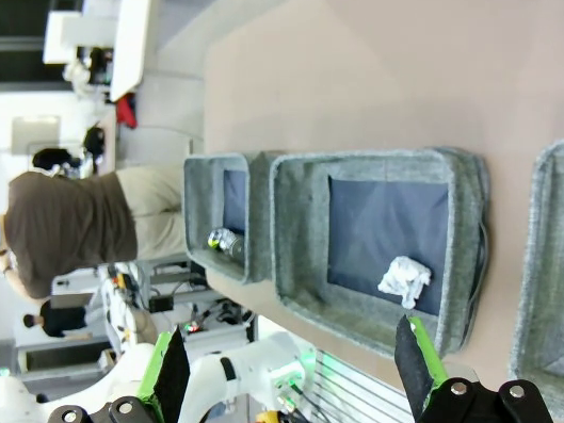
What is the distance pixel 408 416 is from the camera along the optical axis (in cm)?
62.5

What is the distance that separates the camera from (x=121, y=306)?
222.1 cm

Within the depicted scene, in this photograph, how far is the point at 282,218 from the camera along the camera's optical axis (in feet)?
1.849

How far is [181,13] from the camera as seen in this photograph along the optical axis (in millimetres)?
3358

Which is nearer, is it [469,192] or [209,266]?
[469,192]

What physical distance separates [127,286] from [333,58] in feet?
6.667

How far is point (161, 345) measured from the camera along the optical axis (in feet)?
0.405

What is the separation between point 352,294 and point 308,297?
0.074 m

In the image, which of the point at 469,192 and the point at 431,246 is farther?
the point at 431,246

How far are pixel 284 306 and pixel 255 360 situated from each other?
0.363 metres

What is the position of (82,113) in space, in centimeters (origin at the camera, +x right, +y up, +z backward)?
(-297.3, 150.1, -522.1)

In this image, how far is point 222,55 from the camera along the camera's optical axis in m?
0.850

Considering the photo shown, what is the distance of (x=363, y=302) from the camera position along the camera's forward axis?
0.524 m

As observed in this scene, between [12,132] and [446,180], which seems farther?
[12,132]

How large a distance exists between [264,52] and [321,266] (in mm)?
417

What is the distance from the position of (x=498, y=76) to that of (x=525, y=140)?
2.91 inches

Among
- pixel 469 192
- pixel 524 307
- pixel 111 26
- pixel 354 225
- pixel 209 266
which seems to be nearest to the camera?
pixel 524 307

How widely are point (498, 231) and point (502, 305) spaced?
0.078 metres

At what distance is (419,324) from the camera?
12.2cm

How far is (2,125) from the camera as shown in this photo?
4676 mm

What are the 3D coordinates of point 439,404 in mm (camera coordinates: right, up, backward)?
(41, -49, -87)

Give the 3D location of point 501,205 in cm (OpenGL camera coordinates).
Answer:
(22.7, 0.9, -36.2)

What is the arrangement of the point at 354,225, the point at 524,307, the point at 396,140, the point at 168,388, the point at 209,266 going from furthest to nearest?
the point at 209,266
the point at 354,225
the point at 396,140
the point at 524,307
the point at 168,388
